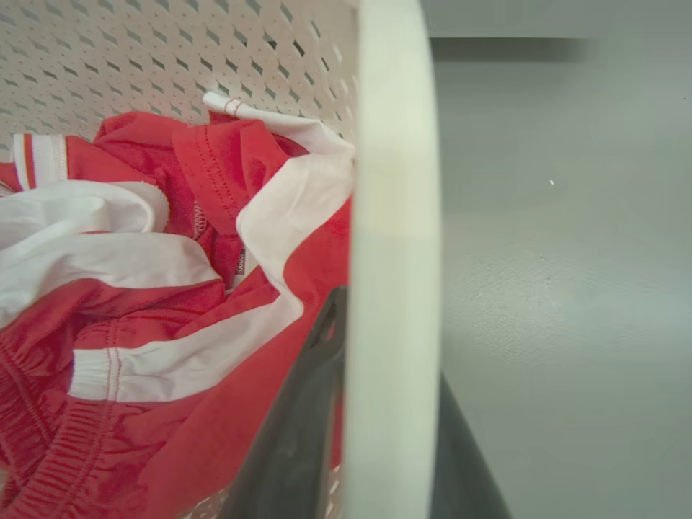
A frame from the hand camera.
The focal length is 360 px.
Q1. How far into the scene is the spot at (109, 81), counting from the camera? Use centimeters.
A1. It's 19.7 centimeters away.

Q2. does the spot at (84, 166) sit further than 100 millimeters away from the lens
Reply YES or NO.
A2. YES

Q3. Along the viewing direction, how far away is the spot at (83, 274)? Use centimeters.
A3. About 15.2 centimeters from the camera.

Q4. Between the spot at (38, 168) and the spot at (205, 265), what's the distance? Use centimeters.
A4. It comes to 8.7 centimeters.

